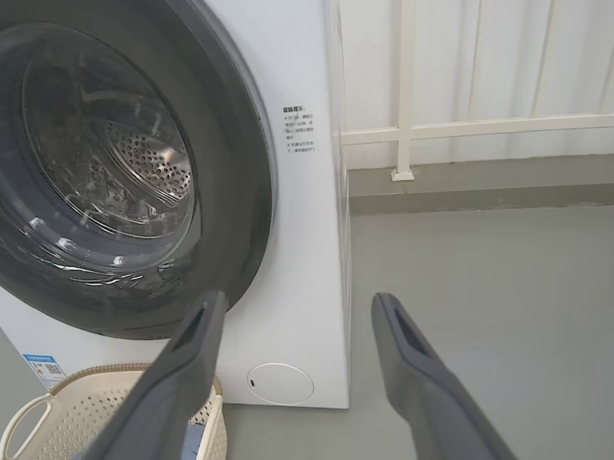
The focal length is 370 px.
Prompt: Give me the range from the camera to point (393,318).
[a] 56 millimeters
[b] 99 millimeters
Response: [b]

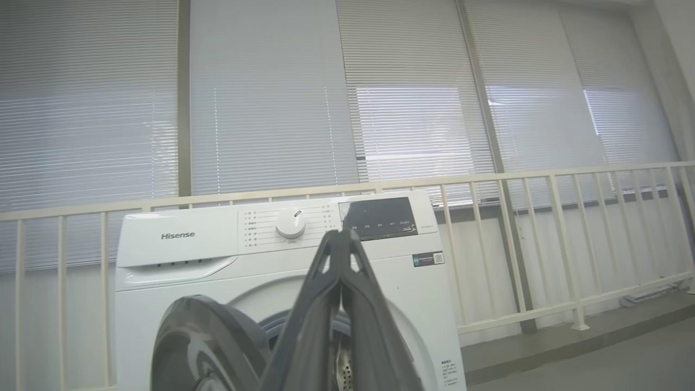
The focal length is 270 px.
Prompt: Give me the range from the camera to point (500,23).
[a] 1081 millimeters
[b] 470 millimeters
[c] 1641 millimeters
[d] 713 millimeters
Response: [c]

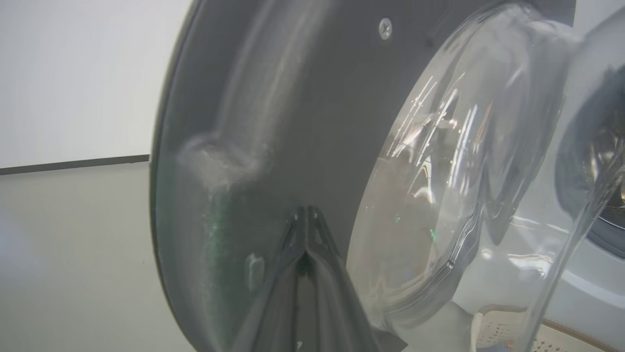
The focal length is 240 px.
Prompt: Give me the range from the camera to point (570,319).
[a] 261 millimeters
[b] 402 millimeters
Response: [b]

